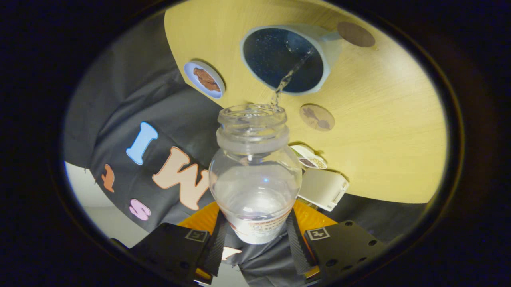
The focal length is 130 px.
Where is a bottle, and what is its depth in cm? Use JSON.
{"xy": [254, 166], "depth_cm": 7.6}
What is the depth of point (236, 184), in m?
0.077
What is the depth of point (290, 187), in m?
0.082
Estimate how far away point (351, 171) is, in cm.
37.3
